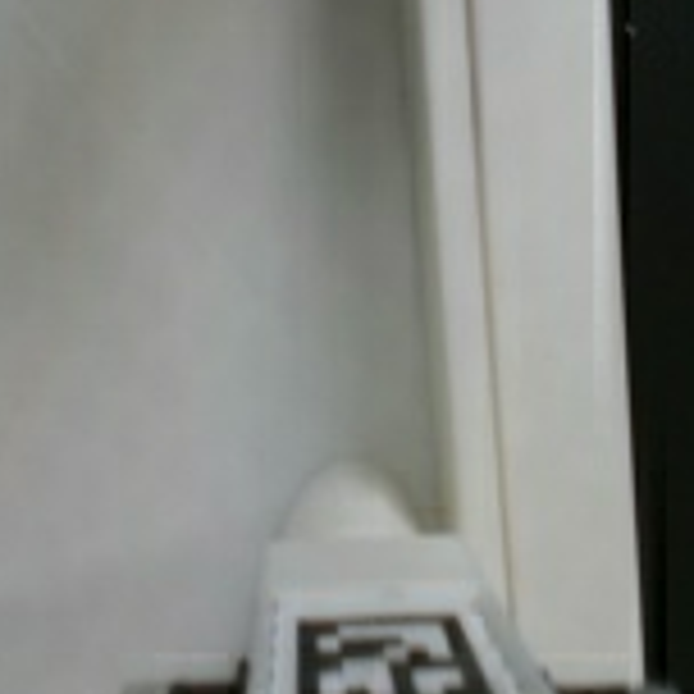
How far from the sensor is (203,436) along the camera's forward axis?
141 millimetres

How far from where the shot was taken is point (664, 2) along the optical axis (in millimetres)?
138

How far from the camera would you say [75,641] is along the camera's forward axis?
143 millimetres

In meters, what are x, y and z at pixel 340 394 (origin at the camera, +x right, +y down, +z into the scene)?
(-0.001, 0.005, 0.141)

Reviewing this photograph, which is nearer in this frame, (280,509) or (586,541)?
(586,541)

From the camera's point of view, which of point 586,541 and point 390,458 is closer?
point 586,541

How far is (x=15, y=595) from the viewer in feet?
0.465

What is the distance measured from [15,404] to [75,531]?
0.018 meters

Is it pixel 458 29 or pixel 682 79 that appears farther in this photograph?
pixel 682 79

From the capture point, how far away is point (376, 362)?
141 mm

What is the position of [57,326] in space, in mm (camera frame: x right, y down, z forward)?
(-55, -2, 138)

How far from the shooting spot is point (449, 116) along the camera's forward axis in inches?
4.41

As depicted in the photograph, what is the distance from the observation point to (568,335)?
0.378 ft

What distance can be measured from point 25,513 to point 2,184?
36mm

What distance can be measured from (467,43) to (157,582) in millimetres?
83

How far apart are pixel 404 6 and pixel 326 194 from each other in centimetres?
2.4

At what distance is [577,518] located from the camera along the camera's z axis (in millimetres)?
118

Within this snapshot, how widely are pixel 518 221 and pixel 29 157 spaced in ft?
0.292

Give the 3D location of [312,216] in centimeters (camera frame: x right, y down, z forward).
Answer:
(-0.7, -1.4, 13.8)

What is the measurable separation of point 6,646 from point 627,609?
4.57 inches

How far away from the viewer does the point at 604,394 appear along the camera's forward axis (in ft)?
0.382
